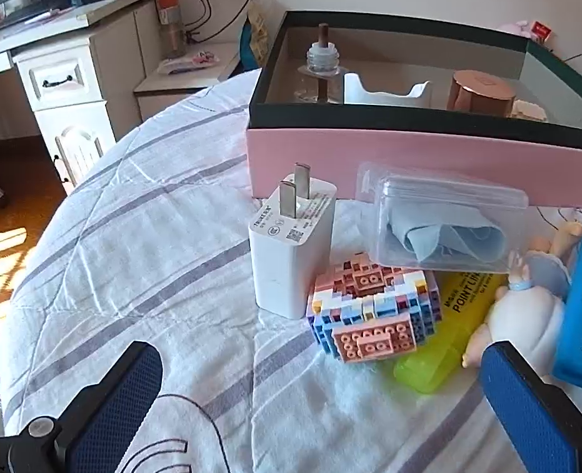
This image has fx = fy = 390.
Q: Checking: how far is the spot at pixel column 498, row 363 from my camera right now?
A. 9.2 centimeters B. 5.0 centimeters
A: A
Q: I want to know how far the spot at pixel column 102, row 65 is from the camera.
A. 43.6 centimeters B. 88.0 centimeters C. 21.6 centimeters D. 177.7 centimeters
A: B
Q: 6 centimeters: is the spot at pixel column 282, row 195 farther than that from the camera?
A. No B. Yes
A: B
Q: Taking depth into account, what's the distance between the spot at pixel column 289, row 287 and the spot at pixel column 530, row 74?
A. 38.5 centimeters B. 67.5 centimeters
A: A
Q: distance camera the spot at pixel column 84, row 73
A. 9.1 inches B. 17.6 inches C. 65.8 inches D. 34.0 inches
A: D
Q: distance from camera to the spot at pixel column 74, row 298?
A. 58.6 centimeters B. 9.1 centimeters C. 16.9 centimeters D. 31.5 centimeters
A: C
